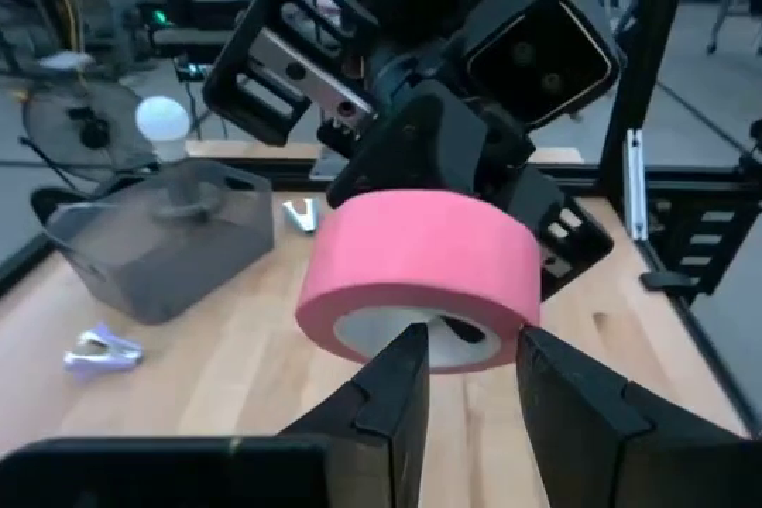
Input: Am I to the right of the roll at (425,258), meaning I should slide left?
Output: yep
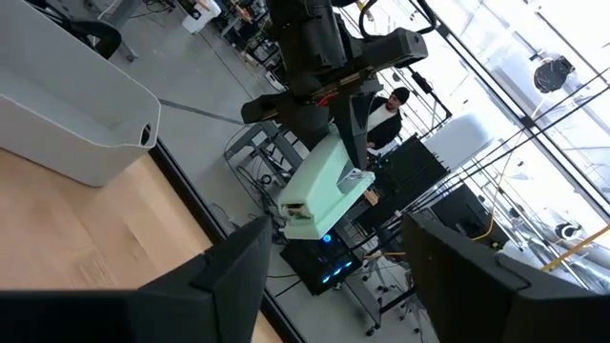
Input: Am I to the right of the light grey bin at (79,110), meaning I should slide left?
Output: yep
